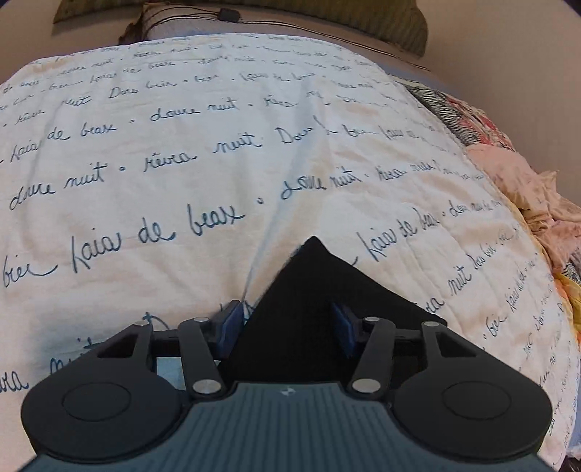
> is the spot at 479,67 more distant from the lens than the spot at 283,125
Write 1 for yes and 0 for no.
1
> How much distance separates the camera from the spot at 346,80? Roughly is fine. Tell me briefly.
Somewhere near 39 cm.
> Give the 3D distance separating the spot at 479,67 and the spot at 283,125. Roughly is fine. Tell me briefly.
The distance is about 201 cm.
> The spot at 346,80 to the spot at 267,36, how far? Roughly is fine. Tell me briefly.
That's roughly 21 cm.
> Distance from the spot at 337,277 to the spot at 435,379? Roughly is fine. Tell me briefly.
11 cm or so.
